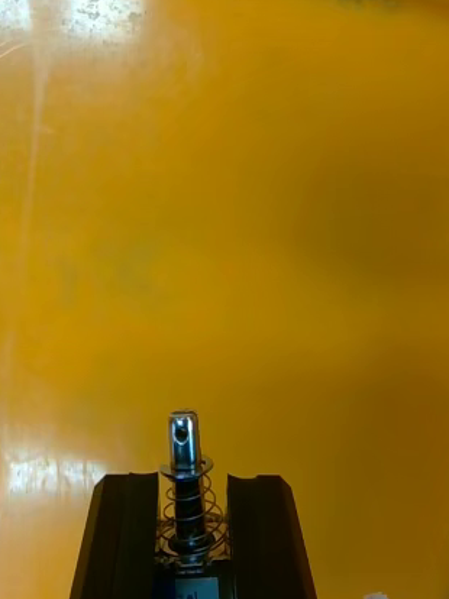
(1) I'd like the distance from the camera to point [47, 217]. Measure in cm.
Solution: 15.1 cm
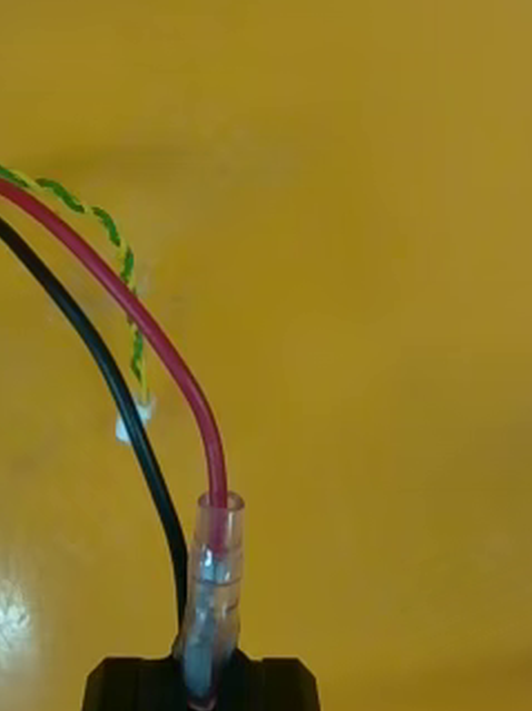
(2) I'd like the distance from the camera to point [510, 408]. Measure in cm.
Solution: 17.4 cm
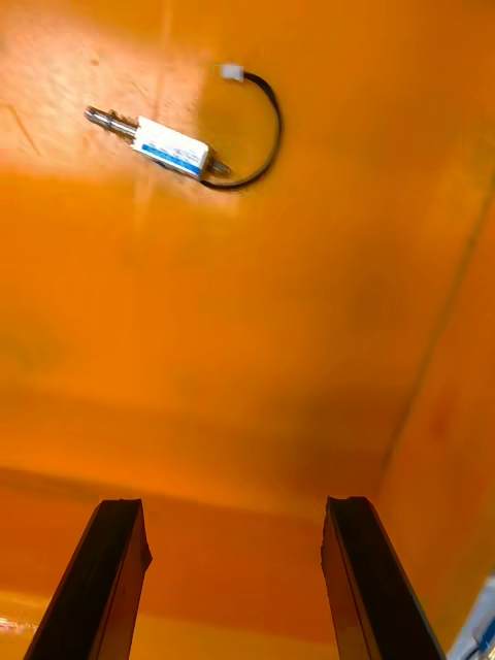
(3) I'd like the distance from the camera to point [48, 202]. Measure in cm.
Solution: 18.4 cm
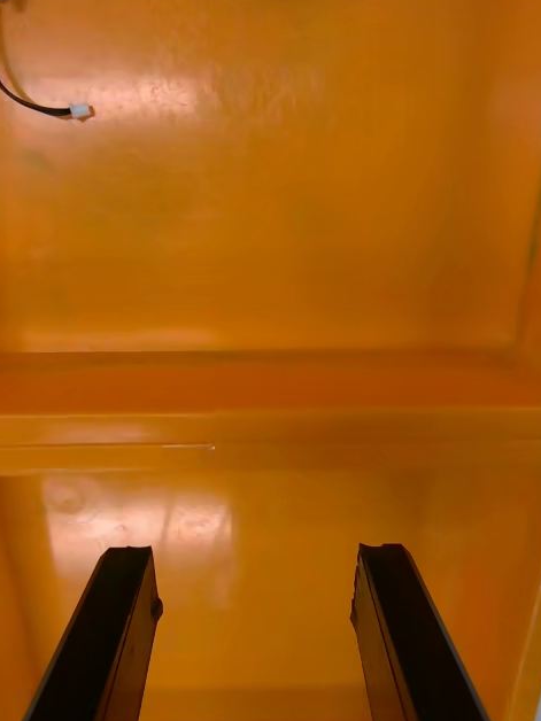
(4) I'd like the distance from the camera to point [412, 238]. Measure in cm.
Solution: 23.0 cm
